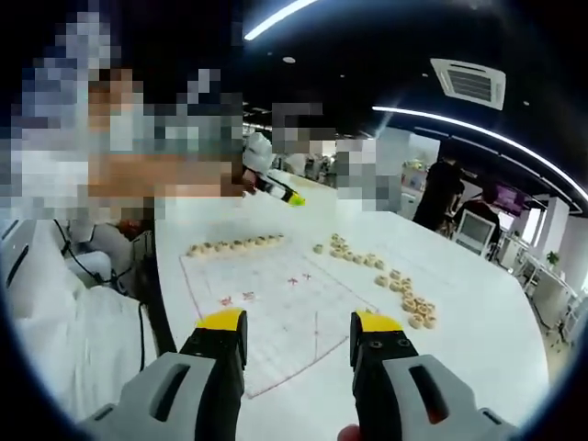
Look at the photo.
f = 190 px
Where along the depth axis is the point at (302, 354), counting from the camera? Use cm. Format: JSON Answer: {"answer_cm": 19.4}
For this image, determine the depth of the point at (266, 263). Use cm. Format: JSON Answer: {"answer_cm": 36.5}
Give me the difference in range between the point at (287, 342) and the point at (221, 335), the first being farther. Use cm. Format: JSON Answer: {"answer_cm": 13.3}
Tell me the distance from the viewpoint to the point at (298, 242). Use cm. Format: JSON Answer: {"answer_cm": 48.0}
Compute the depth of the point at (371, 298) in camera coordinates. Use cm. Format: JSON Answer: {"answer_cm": 31.9}
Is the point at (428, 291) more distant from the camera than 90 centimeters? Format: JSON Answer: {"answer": false}
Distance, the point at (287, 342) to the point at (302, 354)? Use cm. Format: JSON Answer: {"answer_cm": 2.6}
